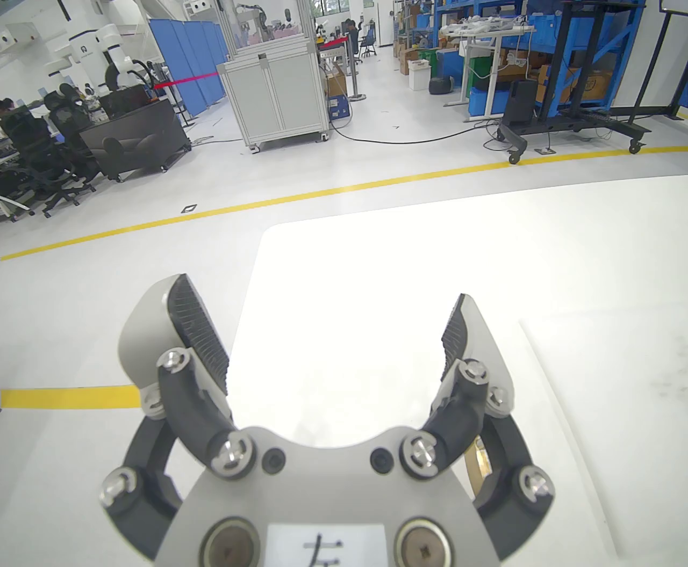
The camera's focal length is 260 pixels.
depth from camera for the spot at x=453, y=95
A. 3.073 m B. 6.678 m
A

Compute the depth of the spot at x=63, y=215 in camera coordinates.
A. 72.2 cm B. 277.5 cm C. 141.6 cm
B

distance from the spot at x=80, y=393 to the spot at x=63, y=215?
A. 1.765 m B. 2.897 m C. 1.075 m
B

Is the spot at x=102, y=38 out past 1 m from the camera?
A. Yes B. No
A

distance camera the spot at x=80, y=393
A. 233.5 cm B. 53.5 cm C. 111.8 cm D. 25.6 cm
C

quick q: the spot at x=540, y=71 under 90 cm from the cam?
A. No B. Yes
A

